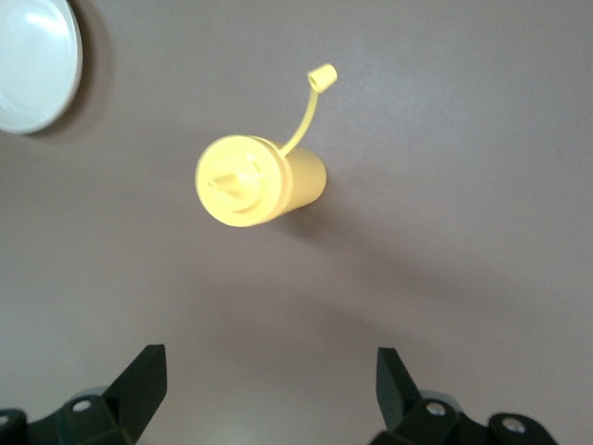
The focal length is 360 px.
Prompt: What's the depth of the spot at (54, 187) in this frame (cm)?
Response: Approximately 49 cm.

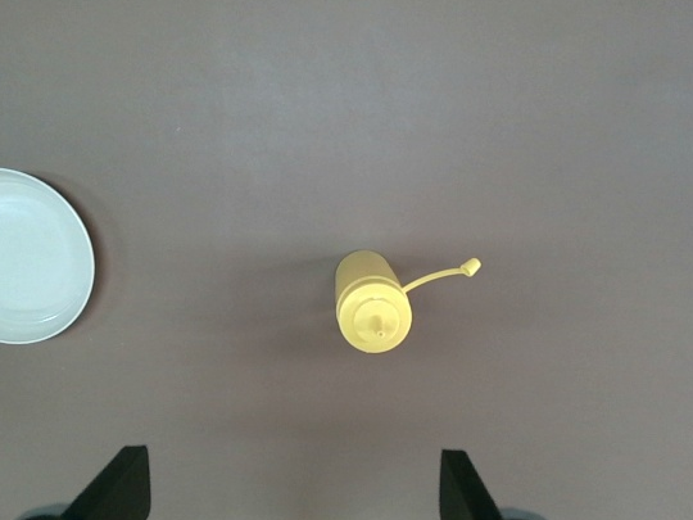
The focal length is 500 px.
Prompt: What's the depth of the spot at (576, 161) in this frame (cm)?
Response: Approximately 56 cm.

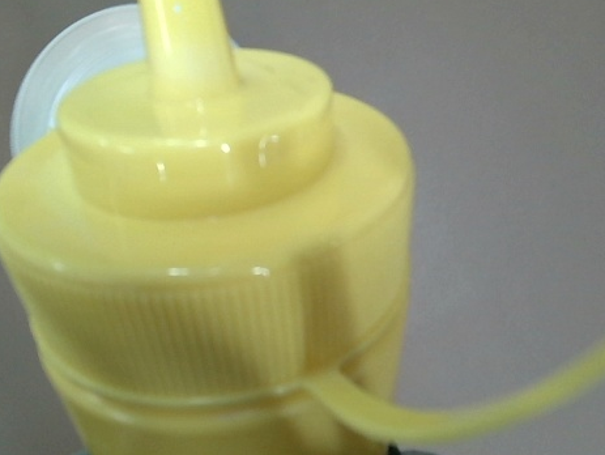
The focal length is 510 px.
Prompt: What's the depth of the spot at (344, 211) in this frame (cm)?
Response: Approximately 9 cm.

